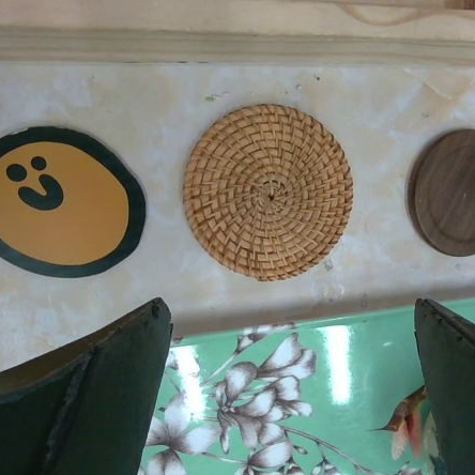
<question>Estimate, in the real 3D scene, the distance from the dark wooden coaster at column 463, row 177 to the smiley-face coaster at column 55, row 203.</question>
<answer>I get 262 mm.</answer>
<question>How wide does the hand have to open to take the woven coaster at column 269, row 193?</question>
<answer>The woven coaster at column 269, row 193: about 105 mm.</answer>
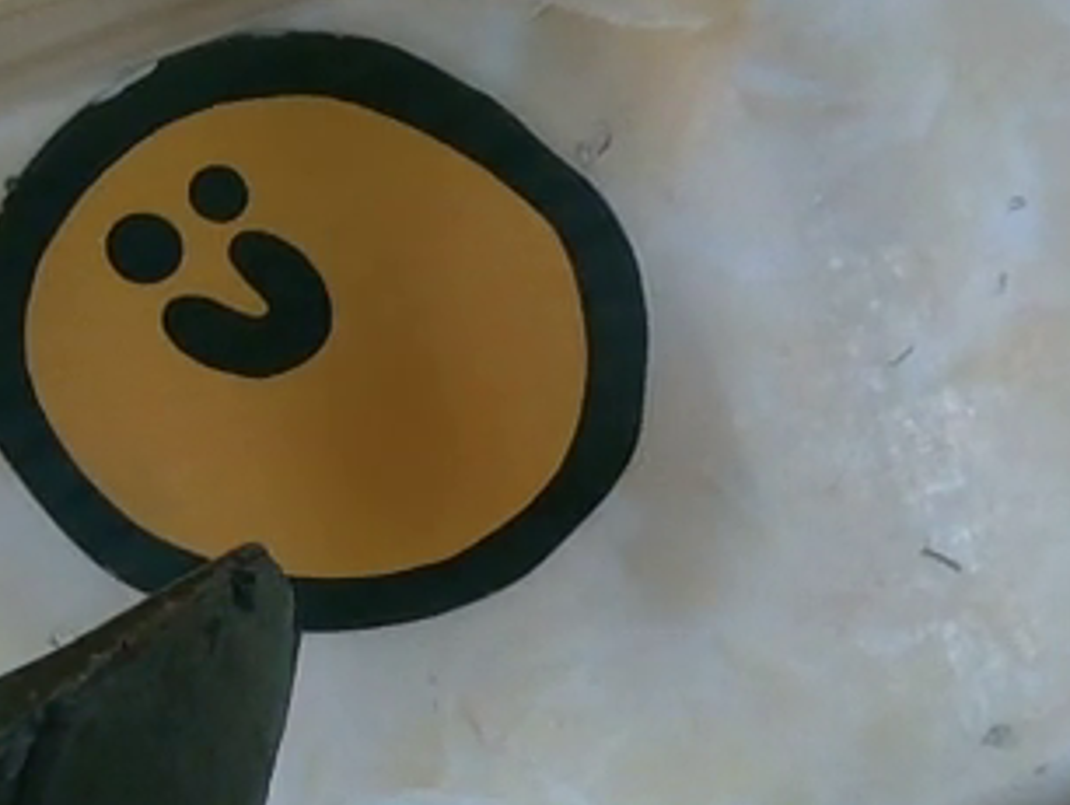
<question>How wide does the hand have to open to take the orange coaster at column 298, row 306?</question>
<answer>The orange coaster at column 298, row 306: about 87 mm.</answer>
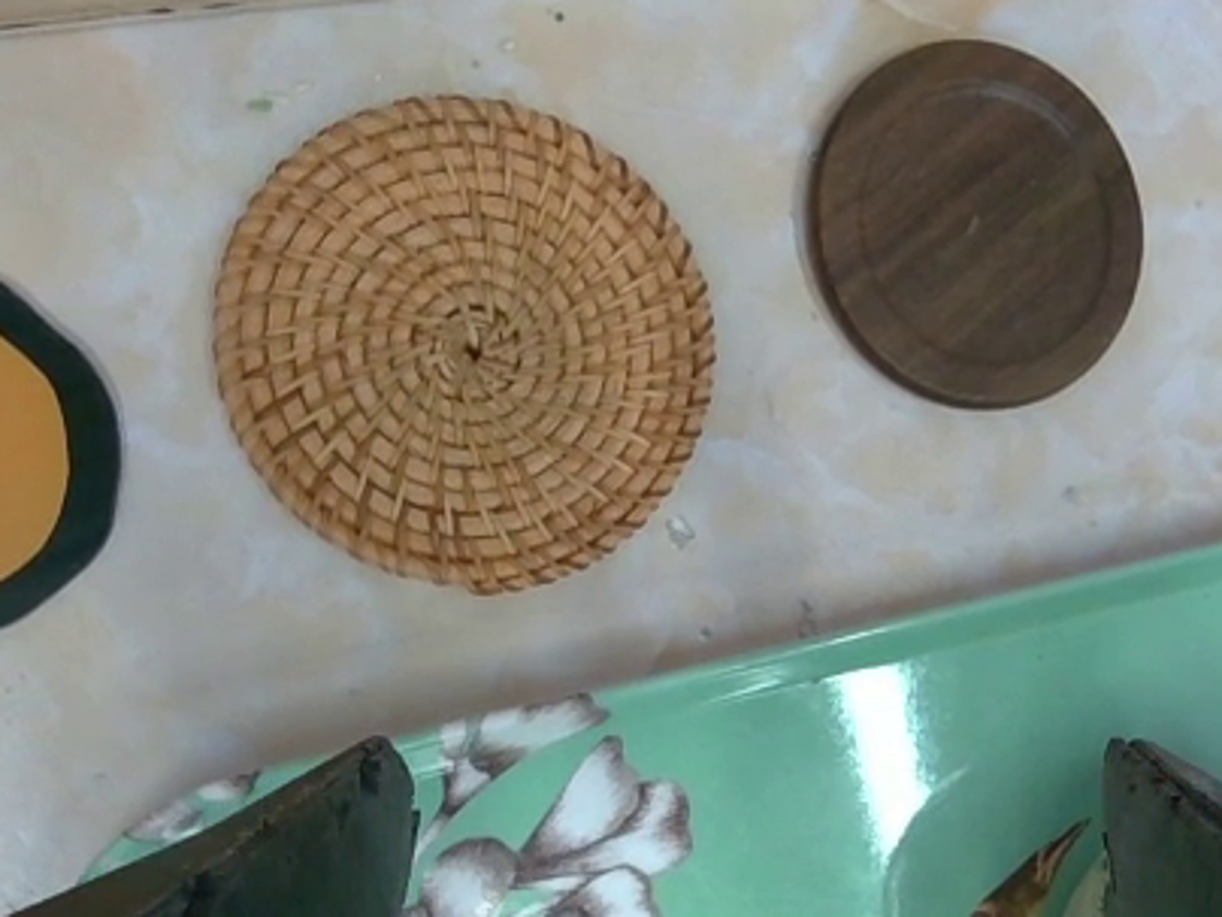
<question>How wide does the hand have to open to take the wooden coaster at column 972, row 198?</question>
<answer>The wooden coaster at column 972, row 198: about 88 mm.</answer>
